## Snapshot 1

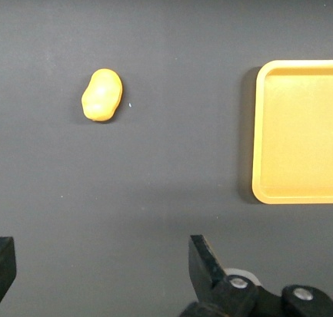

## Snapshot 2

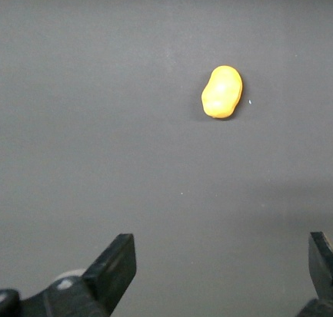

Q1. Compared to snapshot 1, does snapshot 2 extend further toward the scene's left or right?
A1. left

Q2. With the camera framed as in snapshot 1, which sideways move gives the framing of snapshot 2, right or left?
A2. left

